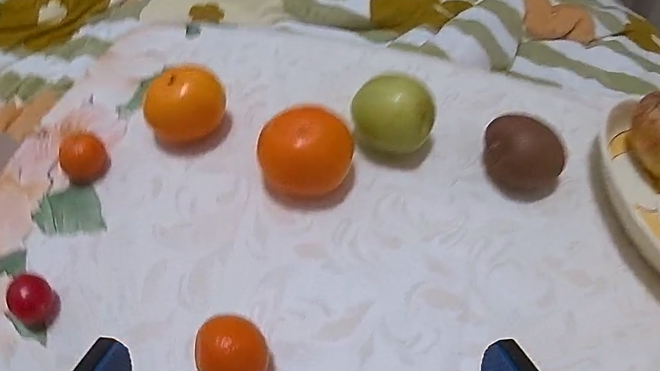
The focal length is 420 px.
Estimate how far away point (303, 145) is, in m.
0.230
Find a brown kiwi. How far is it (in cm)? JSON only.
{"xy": [523, 153], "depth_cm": 23.3}
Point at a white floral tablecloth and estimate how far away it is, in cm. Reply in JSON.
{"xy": [370, 306], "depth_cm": 21.9}
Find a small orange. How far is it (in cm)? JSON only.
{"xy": [230, 359], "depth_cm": 17.6}
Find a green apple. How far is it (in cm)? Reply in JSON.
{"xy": [392, 112], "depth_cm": 24.3}
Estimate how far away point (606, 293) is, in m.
0.213
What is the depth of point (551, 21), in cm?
69.0
